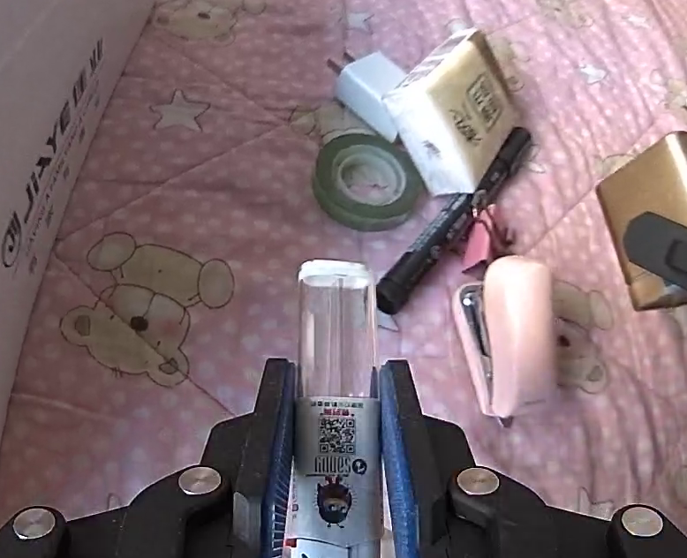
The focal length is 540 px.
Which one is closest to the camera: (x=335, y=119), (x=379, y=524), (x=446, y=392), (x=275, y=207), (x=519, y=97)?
(x=379, y=524)

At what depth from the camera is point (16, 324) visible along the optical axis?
0.164 meters

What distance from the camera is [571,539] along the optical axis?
7.3 cm

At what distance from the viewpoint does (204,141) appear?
0.236 metres

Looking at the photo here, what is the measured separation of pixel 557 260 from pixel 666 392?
8.6cm

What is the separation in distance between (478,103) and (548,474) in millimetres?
164

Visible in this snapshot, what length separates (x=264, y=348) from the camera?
19.8 cm

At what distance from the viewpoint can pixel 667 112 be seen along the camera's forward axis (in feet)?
1.106

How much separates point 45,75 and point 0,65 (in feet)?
0.112

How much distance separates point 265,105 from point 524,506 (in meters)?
0.225

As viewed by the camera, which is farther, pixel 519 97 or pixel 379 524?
pixel 519 97

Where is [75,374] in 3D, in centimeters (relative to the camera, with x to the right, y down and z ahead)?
(-9.5, 3.6, 17.7)

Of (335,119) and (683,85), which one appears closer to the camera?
(335,119)

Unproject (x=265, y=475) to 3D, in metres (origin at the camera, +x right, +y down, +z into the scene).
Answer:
(-0.012, 0.032, 0.083)

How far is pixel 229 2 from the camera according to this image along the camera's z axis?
28.8cm

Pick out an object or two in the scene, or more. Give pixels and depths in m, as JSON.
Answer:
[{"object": "black marker pen", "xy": [455, 225], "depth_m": 0.229}, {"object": "pink stapler", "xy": [508, 335], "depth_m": 0.190}, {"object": "beige tissue pack", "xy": [459, 110], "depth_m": 0.226}, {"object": "printed silver label", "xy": [336, 463], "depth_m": 0.110}, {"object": "green tape roll", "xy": [366, 183], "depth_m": 0.244}, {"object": "white charger block", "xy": [366, 88], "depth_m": 0.249}]

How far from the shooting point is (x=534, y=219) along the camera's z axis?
0.840 feet

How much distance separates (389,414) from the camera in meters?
0.103
